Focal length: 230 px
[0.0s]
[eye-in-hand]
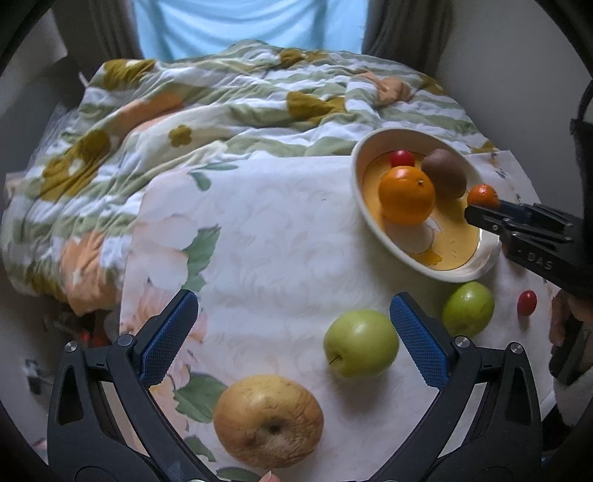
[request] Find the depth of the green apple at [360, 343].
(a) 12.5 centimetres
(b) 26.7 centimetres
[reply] a
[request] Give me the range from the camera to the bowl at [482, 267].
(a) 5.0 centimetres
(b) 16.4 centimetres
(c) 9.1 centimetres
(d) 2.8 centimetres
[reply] b
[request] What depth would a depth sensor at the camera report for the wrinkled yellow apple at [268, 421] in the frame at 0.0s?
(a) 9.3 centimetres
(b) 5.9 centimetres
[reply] a
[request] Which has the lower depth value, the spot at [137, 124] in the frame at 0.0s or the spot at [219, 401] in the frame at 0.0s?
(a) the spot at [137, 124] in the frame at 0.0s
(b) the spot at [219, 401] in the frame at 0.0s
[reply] b
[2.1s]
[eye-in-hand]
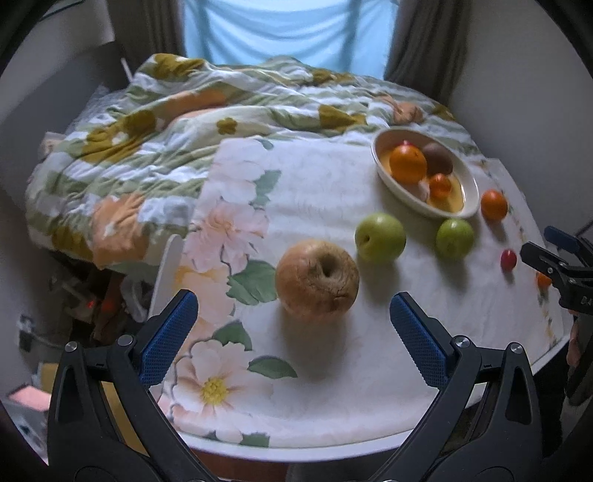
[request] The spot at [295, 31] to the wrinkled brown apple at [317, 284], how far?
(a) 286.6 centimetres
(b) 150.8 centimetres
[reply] b
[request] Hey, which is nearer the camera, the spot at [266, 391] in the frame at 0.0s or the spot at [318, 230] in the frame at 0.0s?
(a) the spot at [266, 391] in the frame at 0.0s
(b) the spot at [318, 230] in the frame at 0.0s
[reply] a
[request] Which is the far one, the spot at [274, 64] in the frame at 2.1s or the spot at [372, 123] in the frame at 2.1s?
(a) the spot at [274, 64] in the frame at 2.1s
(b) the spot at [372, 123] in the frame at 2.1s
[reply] a
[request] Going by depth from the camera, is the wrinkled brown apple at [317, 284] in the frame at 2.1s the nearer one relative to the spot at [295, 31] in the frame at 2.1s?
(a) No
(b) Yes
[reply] b
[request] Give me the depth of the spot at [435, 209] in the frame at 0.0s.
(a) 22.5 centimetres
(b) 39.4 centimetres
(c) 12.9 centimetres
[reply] a
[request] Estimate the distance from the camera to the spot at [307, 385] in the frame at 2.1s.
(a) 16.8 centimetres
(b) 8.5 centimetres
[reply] a
